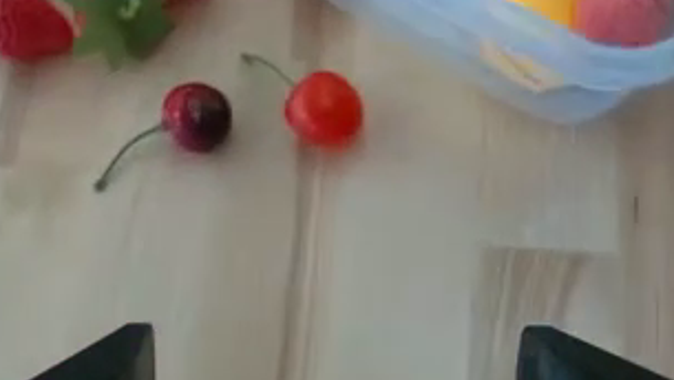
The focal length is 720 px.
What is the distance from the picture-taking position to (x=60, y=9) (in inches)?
10.77

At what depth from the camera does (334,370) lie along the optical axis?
0.712 feet

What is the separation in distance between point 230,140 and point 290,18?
5.2 centimetres

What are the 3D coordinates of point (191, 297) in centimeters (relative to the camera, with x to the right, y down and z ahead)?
(-4.8, 3.5, 22.8)

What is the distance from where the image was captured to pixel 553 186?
9.25 inches

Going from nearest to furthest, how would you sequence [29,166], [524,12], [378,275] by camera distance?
[524,12] → [378,275] → [29,166]

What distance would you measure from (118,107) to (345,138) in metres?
0.087

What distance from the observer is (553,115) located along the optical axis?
0.801ft

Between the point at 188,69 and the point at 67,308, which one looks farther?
the point at 188,69

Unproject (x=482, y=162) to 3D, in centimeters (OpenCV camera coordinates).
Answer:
(4.7, -0.9, 23.9)

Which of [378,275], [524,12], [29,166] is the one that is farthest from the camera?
[29,166]

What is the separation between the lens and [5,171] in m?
0.251

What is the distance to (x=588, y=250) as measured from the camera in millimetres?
226

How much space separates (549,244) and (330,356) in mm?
76

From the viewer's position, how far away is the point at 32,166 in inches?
9.87

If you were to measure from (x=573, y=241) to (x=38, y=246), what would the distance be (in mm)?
176

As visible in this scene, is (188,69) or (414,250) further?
(188,69)

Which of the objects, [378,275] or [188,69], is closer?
[378,275]

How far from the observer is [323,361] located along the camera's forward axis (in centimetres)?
21.8

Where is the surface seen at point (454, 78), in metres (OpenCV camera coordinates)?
(0.039, -0.038, 0.252)

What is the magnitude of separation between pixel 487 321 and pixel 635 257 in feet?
0.161

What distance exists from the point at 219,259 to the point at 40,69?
0.107 metres

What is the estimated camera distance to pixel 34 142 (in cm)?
25.4
